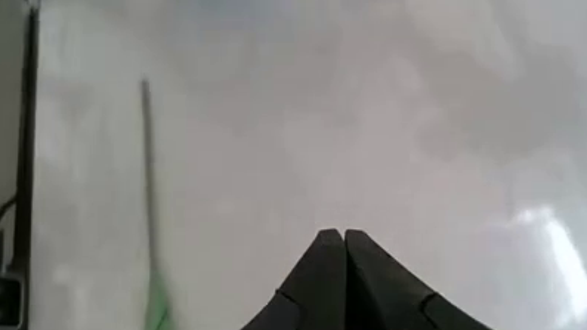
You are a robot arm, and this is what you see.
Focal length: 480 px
Q: How much distance separates the camera from pixel [380, 197]? No need to be exact.
A: 13 inches
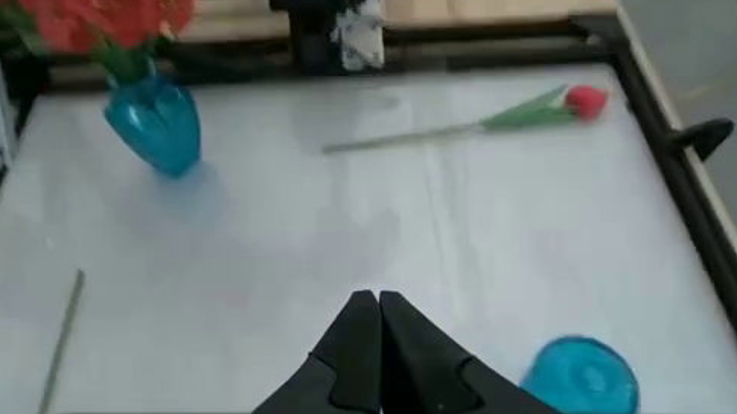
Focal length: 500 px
Q: How much distance separates the camera from pixel [98, 222]? No need to be exact.
A: 20 inches
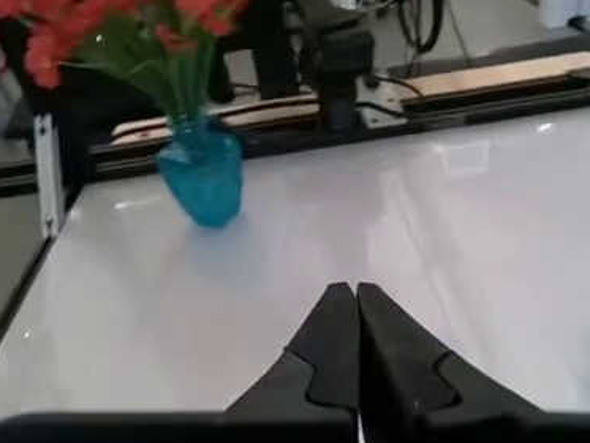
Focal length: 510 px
Q: How much distance separates the camera from pixel [497, 318]? No need to be exact.
A: 17 inches
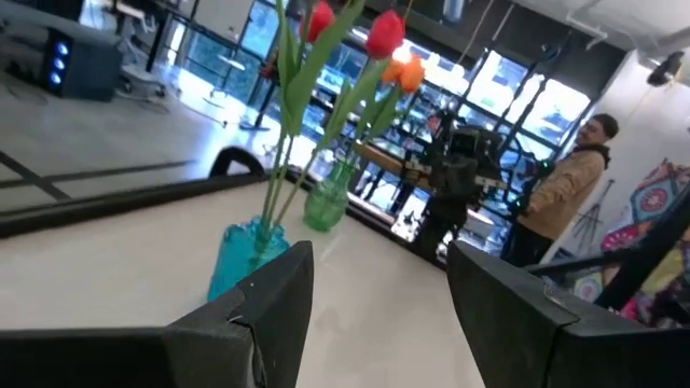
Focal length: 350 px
Q: How much distance separates the camera from pixel [191, 243]? No need to be exact.
A: 17 inches
